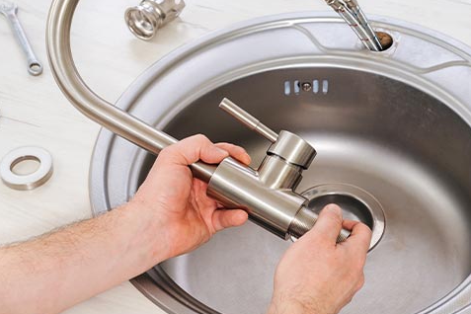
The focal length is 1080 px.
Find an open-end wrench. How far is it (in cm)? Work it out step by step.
Position in the image: (21, 37)
Endpoints: (5, 3), (39, 74)
Apparent size = √((39 - 5)² + (74 - 3)²) = 79 px
Real size ≈ 9.2 cm
Distance from the camera = focal length · real size / apparent size = 1080 · 9.2 / 79 = 125.8 cm
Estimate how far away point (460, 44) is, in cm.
121.5
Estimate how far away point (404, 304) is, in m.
1.16
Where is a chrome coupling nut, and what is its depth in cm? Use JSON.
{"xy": [154, 11], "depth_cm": 124.6}
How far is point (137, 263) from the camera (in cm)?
105.1
